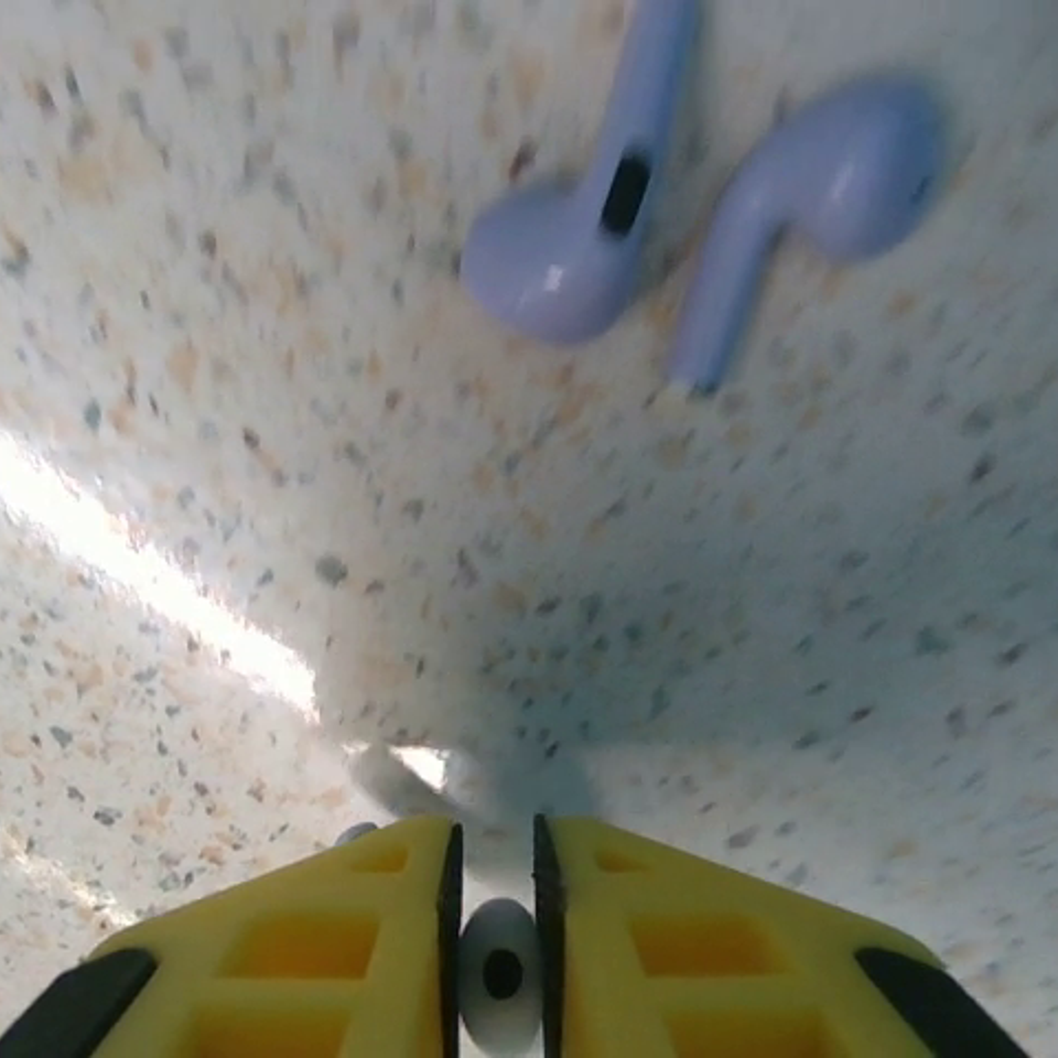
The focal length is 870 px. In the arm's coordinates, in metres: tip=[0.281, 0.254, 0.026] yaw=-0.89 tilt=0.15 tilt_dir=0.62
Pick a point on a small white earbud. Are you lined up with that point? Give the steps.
Small white earbud: pixel (499, 977)
Going straight down, the gripper lands at: (498, 858)
Gap right in the picture ≈ 0.000 m
Gap up in the picture ≈ -0.008 m
Picture right, in the arm's axes = (cos(yaw), sin(yaw)) = (cos(-0.89), sin(-0.89)) = (0.629, -0.777)
Picture up, in the arm's axes = (-sin(yaw), cos(yaw)) = (0.777, 0.629)
Move = gap right × picture right + gap up × picture up = 0.000 × (0.629, -0.777) + (-0.008) × (0.777, 0.629) = (-0.006, -0.005) m
New position = tip + move = (0.281, 0.254) + (-0.006, -0.005) = (0.275, 0.249) m
Distance to move = √((-0.006)² + (-0.005)²) = 0.008 m
Lined up (within 0.02 m)? 0.008 < 0.02, so yes
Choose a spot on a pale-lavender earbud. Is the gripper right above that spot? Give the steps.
Pale-lavender earbud: pixel (583, 221)
Going straight down, the gripper lands at: (498, 858)
Gap right in the picture ≈ 0.008 m
Gap up in the picture ≈ 0.064 m
Picture right, in the arm's axes = (cos(yaw), sin(yaw)) = (cos(-0.89), sin(-0.89)) = (0.629, -0.777)
Picture up, in the arm's axes = (-sin(yaw), cos(yaw)) = (0.777, 0.629)
Move = gap right × picture right + gap up × picture up = 0.008 × (0.629, -0.777) + 0.064 × (0.777, 0.629) = (0.055, 0.034) m
New position = tip + move = (0.281, 0.254) + (0.055, 0.034) = (0.336, 0.288) m
Distance to move = √(0.055² + 0.034²) = 0.065 m
Lined up (within 0.02 m)? 0.065 ≥ 0.02, so no
